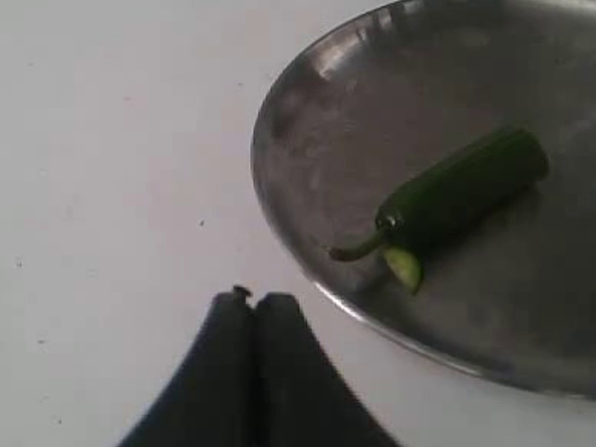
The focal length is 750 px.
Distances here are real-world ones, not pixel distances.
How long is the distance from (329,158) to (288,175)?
0.92 inches

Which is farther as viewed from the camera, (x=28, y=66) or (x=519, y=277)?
(x=28, y=66)

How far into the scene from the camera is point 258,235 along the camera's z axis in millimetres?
326

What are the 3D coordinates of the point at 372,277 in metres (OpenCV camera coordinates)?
(0.029, 0.021, 0.305)

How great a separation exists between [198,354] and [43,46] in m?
0.415

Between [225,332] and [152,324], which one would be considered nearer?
[225,332]

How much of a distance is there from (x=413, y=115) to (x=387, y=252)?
0.314 feet

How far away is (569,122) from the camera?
1.195 ft

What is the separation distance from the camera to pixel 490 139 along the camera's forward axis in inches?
12.89

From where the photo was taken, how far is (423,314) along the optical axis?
0.291 metres

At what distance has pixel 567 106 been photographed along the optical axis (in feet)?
1.219

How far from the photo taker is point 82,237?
333 mm

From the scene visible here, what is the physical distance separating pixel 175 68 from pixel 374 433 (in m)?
0.376

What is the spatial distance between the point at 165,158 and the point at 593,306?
20.0 cm

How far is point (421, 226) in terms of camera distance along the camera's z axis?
0.302 meters

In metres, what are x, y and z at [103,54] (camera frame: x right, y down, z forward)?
(-0.119, -0.103, 0.450)

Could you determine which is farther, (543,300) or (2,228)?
(2,228)

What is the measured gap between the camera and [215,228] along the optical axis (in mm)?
332

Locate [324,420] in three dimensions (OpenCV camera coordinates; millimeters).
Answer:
(3, 21, 83)

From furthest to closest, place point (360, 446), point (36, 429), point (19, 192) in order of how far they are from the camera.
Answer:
point (19, 192) > point (36, 429) > point (360, 446)

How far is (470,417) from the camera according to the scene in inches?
10.29

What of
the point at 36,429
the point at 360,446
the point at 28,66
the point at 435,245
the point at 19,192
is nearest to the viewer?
the point at 360,446

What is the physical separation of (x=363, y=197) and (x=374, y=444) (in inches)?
10.29
